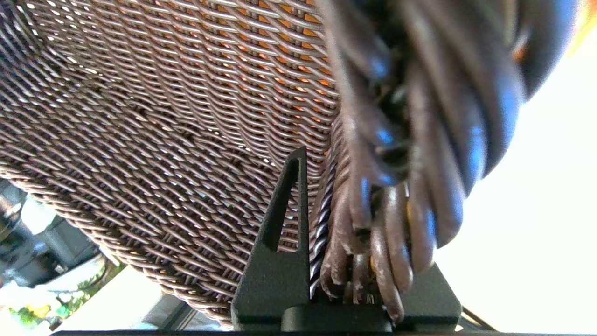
Question: What's the depth to point <519, 290> in m? Tell me briefly.
Answer: Roughly 0.358 m.

Question: What's the camera depth reading for point <470, 294> in m? Tell me briefly.
Answer: Looks like 0.393 m.

Question: Who's closer to the camera, point <530, 169> or point <547, 292>? Answer in a sentence.
Answer: I'd say point <530, 169>.

Question: Depth-wise, which is further back, point <574, 58> or point <518, 293>? Tell me briefly.
Answer: Point <518, 293>, I'd say.

